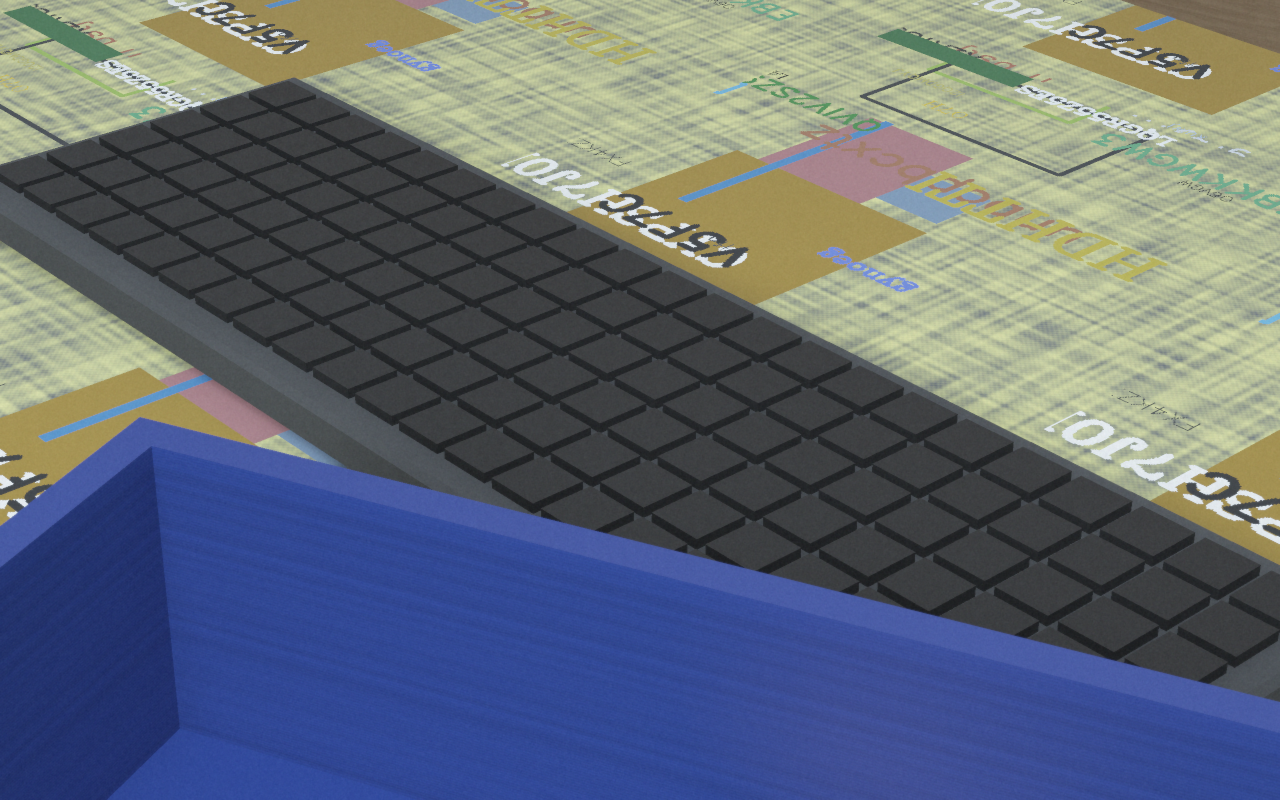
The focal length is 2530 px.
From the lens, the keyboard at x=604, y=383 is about 66.7 centimeters away.
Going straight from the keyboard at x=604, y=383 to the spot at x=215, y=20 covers 34.5 centimeters.
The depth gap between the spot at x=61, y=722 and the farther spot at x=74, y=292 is 23.6 centimeters.
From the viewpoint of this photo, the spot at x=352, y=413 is 65.8 centimeters away.
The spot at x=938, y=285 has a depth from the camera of 75.7 centimeters.
